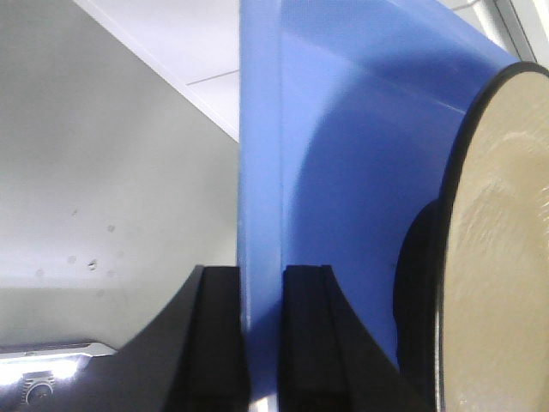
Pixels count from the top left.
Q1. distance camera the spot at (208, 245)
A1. 138 cm

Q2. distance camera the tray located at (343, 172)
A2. 18 cm

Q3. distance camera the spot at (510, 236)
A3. 20 cm

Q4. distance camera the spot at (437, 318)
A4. 11 cm

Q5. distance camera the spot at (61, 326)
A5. 104 cm

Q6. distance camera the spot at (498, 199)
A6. 20 cm

